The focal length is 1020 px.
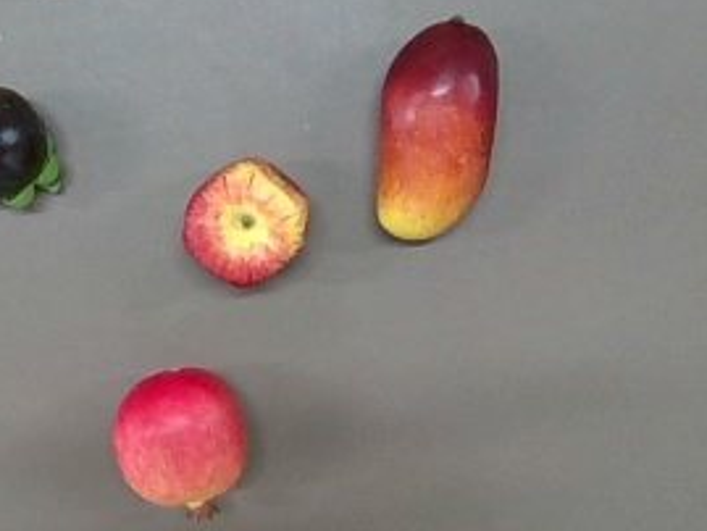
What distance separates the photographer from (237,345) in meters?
0.612

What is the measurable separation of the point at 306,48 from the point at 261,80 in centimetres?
3.2

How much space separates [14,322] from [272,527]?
0.202 m

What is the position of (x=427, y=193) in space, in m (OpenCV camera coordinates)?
(0.039, -0.039, 0.560)

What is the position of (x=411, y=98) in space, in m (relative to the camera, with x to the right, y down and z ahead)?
(0.030, -0.090, 0.553)

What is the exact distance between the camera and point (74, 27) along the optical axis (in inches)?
22.81

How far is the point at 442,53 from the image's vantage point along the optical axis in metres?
0.551

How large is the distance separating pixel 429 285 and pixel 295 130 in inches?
4.79

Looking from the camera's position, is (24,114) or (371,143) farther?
(371,143)

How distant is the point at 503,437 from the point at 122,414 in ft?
0.756

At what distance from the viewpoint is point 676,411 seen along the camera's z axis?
2.093 feet

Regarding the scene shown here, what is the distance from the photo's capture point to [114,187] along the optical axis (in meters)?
0.594

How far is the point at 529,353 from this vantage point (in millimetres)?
627

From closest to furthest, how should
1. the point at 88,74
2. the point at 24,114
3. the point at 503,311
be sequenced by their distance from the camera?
the point at 24,114
the point at 88,74
the point at 503,311

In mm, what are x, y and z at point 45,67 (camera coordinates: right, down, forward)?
(-181, -117, 581)

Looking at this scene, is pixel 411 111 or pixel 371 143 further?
pixel 371 143

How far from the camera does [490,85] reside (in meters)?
0.557

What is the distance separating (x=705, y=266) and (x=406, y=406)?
7.66 inches

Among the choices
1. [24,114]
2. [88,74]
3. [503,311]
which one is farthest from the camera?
[503,311]

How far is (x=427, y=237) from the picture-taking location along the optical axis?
0.582 m

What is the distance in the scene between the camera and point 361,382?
2.037 ft

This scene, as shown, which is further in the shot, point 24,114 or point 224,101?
point 224,101

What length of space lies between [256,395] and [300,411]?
29 mm
